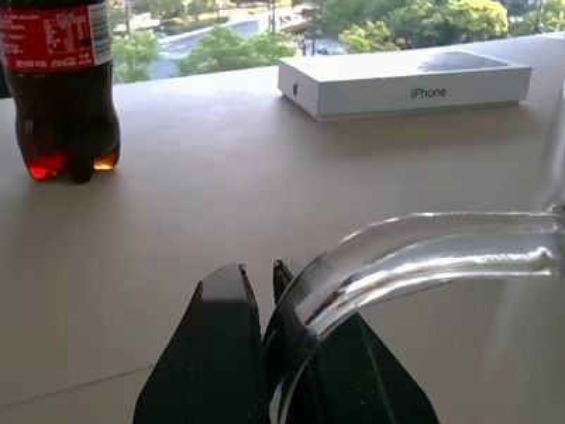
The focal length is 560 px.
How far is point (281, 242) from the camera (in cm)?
28.3
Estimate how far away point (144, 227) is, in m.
0.310
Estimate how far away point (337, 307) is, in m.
0.074
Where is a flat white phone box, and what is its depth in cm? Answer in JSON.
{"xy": [402, 80], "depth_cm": 46.7}
